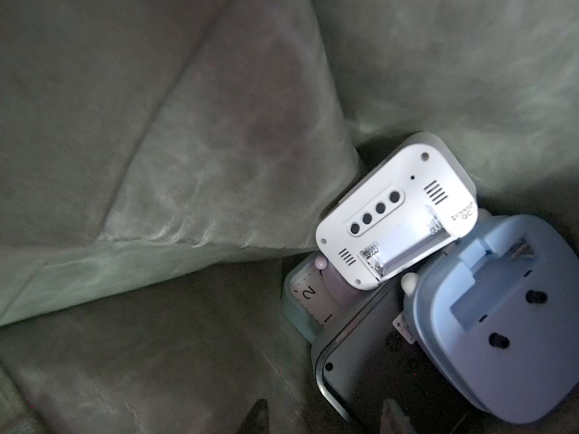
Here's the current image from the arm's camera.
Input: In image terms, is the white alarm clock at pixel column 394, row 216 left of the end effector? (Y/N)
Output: N.
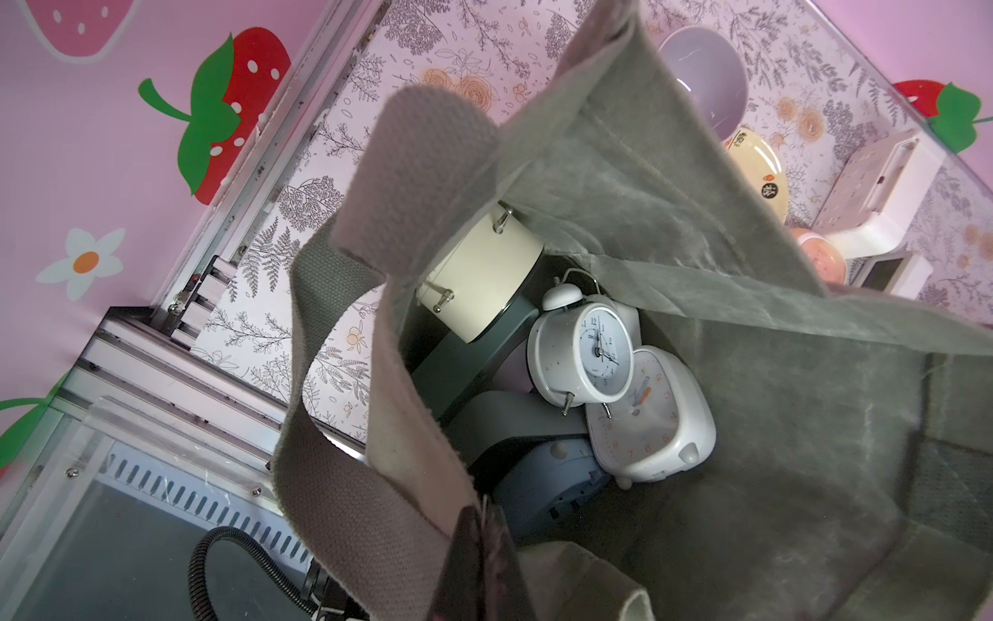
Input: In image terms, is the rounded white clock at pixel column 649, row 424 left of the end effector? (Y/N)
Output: N.
